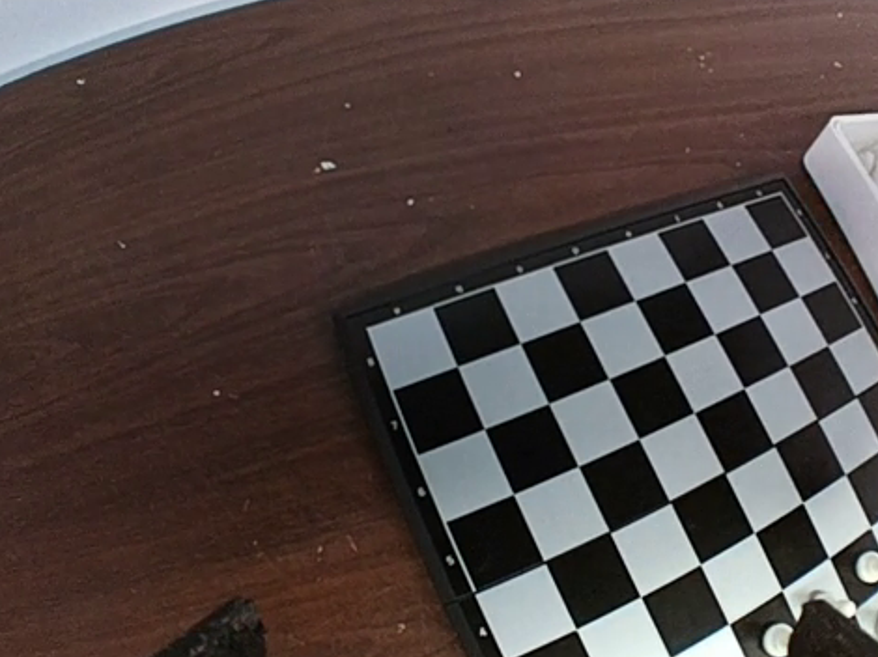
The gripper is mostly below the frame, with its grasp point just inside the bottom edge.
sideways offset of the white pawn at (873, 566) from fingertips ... right: 17.4 centimeters
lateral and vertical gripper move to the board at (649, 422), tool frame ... right: 5.6 centimeters, down: 7.5 centimeters
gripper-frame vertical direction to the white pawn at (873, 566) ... down
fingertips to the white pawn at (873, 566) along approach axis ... 13.0 centimeters
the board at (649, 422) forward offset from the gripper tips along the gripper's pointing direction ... 17.7 centimeters
